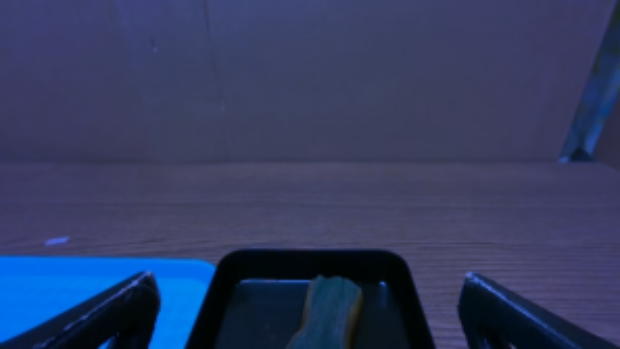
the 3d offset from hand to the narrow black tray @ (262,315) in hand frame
left: 44 millimetres, then down: 178 millimetres, then forward: 145 millimetres
